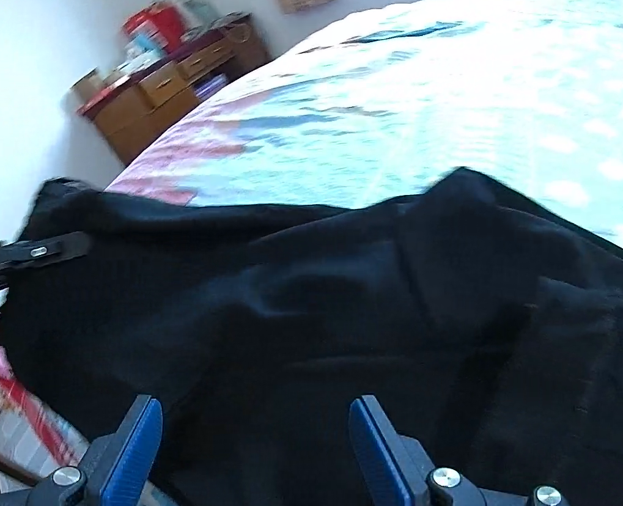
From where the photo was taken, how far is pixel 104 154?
77.09 inches

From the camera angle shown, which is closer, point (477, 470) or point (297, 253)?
point (477, 470)

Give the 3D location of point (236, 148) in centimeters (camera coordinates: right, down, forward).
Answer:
(-9.0, -13.4, 45.8)

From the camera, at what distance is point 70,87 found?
1.739m

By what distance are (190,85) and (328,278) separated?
2017 millimetres

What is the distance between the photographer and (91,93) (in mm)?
1755

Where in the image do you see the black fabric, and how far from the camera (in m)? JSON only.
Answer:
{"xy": [341, 311], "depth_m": 0.179}

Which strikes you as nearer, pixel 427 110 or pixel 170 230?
pixel 170 230

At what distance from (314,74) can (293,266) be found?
0.484 m

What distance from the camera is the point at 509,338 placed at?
0.140 meters

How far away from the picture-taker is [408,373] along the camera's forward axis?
151mm

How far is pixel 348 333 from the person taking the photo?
172mm

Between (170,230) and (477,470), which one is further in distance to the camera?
(170,230)

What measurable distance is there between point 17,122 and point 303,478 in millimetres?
2261

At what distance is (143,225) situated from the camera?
0.737ft

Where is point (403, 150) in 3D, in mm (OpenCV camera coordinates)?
(80, -89, 308)

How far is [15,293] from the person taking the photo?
0.645 ft

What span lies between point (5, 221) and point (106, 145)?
2.504 feet
